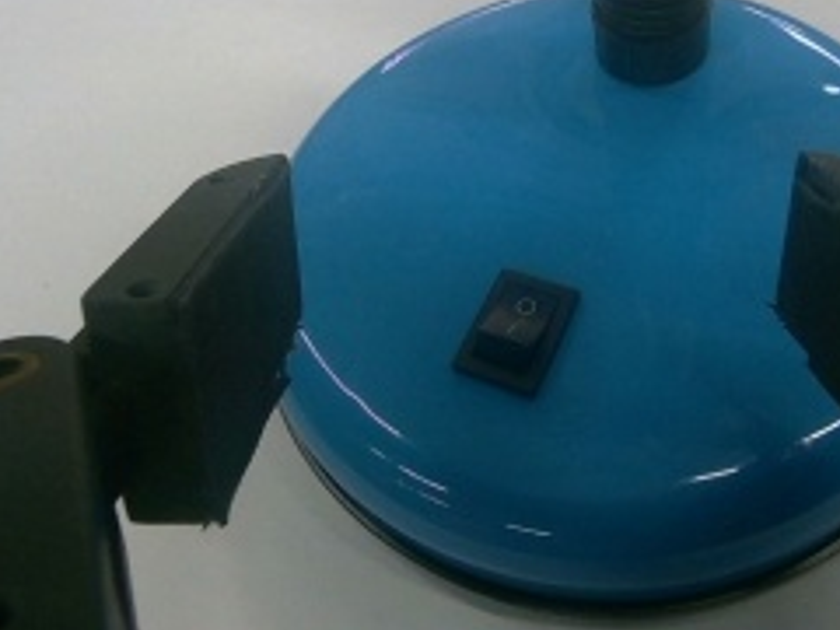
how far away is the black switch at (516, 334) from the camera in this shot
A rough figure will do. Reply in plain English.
Close to 13 cm.
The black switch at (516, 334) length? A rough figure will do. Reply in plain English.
It measures roughly 2 cm.
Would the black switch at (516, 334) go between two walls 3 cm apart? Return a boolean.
true
